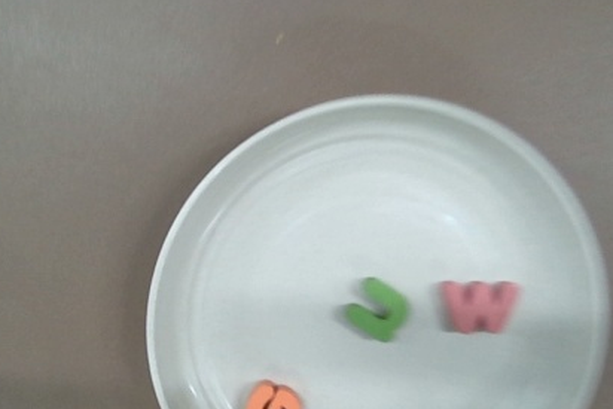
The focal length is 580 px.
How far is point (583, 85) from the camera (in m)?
0.264
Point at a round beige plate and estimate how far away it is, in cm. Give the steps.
Pixel: (536, 208)
Opposite edges: (156, 397), (598, 244)
Size in pixels = sqrt((598 - 156)**2 + (397 - 244)**2) = 468 px
Actual size ~ 20.2 cm
Depth = focal length * actual size / size in pixels = 580 * 20.2 / 468 = 25.0 cm
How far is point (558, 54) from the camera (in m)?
0.261
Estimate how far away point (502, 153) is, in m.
0.246
